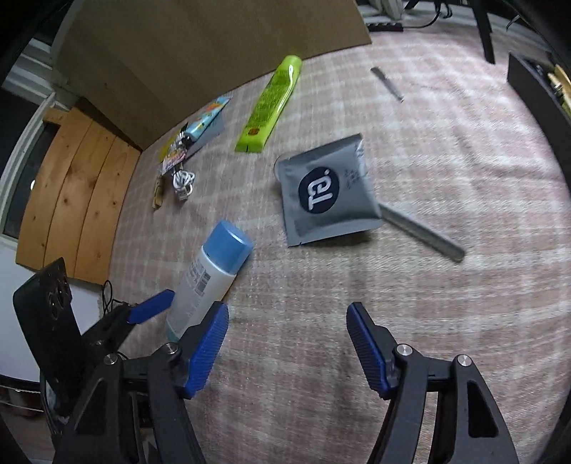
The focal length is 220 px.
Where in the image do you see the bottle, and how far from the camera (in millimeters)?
(210,271), 160 millimeters

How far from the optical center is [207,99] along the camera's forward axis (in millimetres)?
329

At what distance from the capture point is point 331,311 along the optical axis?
0.464ft

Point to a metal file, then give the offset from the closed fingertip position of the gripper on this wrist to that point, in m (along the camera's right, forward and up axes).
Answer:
(420,232), offset (0.088, -0.003, 0.043)

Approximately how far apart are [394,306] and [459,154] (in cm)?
12.9

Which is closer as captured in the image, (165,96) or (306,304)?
(306,304)

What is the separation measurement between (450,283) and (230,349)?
176 mm

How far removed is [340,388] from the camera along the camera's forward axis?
0.122 m

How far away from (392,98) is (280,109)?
124mm

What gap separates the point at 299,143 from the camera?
0.198 m

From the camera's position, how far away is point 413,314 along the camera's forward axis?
116 millimetres

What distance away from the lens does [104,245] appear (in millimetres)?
372

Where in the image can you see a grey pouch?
(328, 189)

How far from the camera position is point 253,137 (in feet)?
0.719

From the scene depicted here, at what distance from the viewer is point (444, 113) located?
13.5 centimetres

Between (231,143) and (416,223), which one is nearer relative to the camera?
(416,223)

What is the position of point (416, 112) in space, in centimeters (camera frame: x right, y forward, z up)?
(11.9, 14.9, 11.9)

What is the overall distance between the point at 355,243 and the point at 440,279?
64mm

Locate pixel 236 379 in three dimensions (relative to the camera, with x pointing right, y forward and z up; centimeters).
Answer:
(-4.2, 16.0, -11.7)

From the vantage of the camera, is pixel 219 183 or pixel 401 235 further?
pixel 219 183
